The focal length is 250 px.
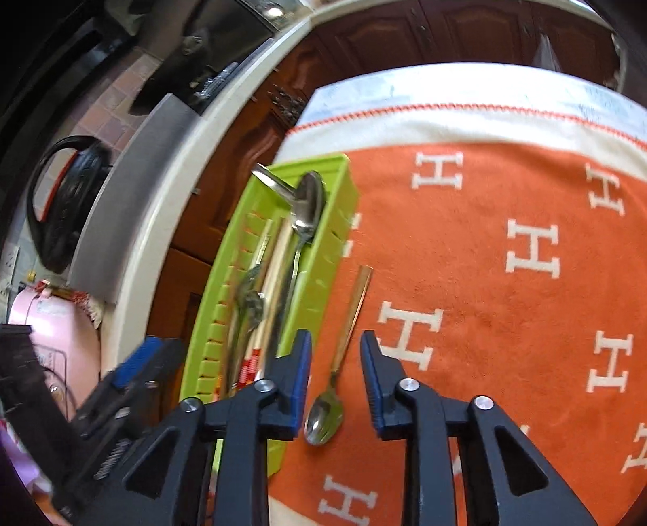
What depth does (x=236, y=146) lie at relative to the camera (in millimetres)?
383

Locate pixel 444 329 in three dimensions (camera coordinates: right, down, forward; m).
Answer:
(0.077, 0.036, 0.160)

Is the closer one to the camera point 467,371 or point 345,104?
point 467,371

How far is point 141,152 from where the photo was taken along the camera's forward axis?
0.260 m

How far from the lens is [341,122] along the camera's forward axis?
28.4cm

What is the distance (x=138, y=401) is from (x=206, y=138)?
37.1 centimetres

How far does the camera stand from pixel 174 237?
307 mm

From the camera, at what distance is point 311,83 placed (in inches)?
21.46

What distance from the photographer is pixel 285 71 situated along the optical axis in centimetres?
45.3

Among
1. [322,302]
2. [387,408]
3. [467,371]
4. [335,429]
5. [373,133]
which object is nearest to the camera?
[387,408]

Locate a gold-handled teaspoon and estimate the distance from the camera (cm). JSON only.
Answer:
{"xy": [336, 380], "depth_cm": 18.4}

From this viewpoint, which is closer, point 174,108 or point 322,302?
point 322,302

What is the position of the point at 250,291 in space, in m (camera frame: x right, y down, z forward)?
(-0.083, 0.013, 0.234)

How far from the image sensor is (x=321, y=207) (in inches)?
8.58

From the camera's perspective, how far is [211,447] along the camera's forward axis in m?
0.062

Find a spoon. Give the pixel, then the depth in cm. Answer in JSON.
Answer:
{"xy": [326, 417], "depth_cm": 16.2}

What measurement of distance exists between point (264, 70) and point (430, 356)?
583 millimetres

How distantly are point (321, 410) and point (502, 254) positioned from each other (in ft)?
0.580

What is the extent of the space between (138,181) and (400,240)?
1.234ft
